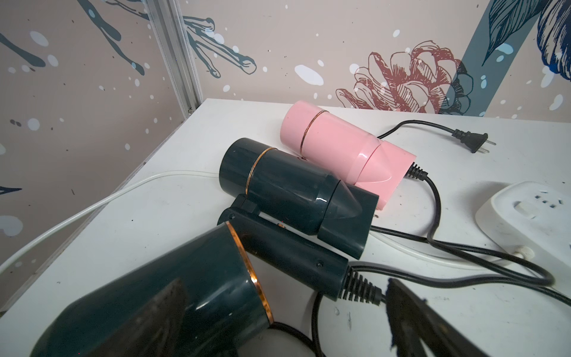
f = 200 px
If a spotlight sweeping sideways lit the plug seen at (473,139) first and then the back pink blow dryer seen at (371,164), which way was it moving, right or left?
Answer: left
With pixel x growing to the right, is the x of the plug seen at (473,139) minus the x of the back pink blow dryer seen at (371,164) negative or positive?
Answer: positive
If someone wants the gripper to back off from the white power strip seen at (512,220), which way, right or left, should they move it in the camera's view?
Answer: left
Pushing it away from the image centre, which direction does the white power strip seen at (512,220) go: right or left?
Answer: right
